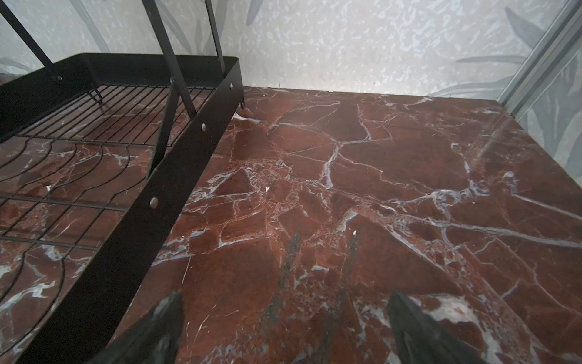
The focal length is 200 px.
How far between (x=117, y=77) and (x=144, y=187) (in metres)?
0.334

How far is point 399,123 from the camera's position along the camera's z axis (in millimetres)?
313

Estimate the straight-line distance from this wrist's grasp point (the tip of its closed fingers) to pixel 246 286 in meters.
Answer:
0.086

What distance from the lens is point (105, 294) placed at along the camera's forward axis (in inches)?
5.02

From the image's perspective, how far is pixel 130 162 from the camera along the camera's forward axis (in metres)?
0.272

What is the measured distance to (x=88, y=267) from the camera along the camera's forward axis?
0.377 feet

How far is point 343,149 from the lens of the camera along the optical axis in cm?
27.8

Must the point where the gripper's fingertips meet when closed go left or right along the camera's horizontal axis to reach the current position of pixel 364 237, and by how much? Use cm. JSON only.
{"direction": "right", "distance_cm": 7.6}

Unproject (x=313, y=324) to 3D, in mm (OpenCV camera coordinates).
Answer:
(22, 98, 152)

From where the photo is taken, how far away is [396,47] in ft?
1.165

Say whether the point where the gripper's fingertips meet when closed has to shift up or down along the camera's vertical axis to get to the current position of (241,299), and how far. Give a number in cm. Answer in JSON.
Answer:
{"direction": "down", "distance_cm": 3.6}

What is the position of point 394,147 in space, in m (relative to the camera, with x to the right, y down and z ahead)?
(0.150, -0.046, 0.278)

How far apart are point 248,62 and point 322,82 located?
155 mm

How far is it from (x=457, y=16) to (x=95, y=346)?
0.544m

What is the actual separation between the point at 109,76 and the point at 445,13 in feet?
1.846

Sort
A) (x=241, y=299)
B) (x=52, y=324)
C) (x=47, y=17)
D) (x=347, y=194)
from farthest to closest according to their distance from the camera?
(x=47, y=17) > (x=347, y=194) > (x=241, y=299) > (x=52, y=324)

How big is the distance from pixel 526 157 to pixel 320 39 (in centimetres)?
33.9

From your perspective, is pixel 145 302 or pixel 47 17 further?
pixel 47 17

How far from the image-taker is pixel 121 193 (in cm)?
23.8

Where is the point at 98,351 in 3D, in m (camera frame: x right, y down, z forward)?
(-0.116, 0.098, 0.128)

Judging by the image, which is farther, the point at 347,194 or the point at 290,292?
the point at 347,194

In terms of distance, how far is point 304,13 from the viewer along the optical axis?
34.7cm

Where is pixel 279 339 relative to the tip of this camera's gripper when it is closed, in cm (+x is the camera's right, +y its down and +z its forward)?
(-0.4, 5.3, 5.1)

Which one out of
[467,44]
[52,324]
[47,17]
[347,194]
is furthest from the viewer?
[47,17]

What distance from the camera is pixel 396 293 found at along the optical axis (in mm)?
90

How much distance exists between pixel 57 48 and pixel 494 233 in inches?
32.96
